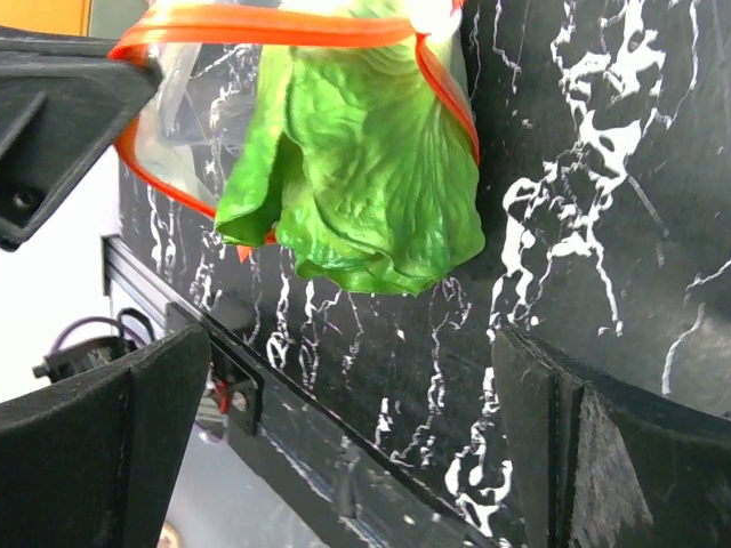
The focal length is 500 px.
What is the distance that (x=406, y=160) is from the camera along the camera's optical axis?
0.201m

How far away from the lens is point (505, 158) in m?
0.259

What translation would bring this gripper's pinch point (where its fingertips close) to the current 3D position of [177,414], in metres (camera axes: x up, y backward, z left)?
(-0.017, 0.025, 0.042)

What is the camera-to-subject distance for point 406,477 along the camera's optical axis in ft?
1.142

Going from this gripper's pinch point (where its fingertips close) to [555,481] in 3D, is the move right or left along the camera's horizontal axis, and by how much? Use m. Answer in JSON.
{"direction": "right", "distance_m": 0.043}

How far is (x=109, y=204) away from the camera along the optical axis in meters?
0.699

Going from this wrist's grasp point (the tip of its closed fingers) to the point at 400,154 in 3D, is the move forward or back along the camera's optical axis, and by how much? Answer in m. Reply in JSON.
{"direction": "forward", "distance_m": 0.050}

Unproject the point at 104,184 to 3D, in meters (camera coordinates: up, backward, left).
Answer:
(0.124, -0.689, 0.360)

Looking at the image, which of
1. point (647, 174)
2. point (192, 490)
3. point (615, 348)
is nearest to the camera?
point (647, 174)

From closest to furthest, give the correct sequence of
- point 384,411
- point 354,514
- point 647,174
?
1. point 647,174
2. point 384,411
3. point 354,514

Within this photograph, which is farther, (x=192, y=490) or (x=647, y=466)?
(x=192, y=490)

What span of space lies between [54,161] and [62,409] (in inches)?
5.23

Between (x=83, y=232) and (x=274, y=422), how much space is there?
434 millimetres

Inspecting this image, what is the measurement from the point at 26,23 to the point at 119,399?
0.400 meters

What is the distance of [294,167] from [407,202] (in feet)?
0.157

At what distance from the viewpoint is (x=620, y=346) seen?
229mm

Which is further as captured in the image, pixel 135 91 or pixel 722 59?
pixel 722 59

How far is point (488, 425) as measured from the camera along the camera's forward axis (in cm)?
29.0

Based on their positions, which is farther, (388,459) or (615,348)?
(388,459)

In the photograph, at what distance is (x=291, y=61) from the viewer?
0.182 metres

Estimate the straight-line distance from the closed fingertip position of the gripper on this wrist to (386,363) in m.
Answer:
0.201

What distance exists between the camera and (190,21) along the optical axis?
0.491ft

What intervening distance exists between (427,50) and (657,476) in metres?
0.168

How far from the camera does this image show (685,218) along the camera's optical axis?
20.3 cm

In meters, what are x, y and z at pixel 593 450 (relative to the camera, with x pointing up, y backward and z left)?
(-0.030, -0.083, -0.039)

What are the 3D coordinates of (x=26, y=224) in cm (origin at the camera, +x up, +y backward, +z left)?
(1.9, -18.8, 12.7)

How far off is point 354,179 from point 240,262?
0.297 meters
